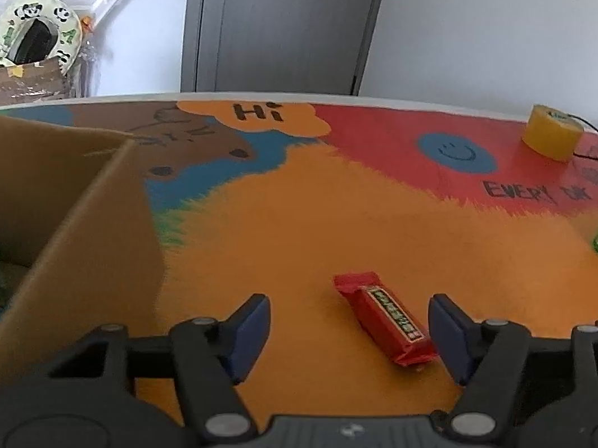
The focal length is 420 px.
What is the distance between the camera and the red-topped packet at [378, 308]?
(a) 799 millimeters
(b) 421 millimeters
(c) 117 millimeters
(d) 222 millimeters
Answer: d
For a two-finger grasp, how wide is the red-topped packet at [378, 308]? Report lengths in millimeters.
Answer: 24 millimeters
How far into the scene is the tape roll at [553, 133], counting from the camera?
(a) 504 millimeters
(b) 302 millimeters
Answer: a
